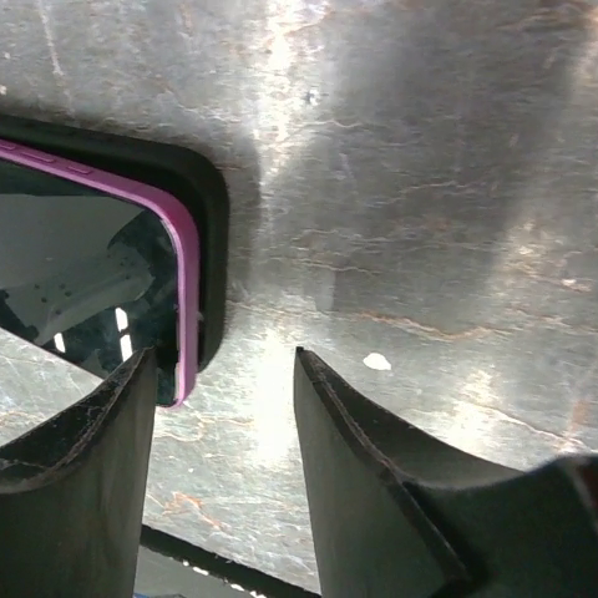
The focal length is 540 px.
Q1. Could the gripper sweep through the whole right half of the photo and hit the part of the black rubbery phone case at (173,168)?
a. yes
b. no
A1. b

Q2. If you were moving the black rubbery phone case at (173,168) instead, would you move it right or left, as the camera sees it, to put it dead centre?
a. right
b. left
A2. a

Q3. Of two statements, 'the purple phone is left of the centre' and 'the purple phone is right of the centre', which is false, the second or the first?
a. the second
b. the first
A3. a

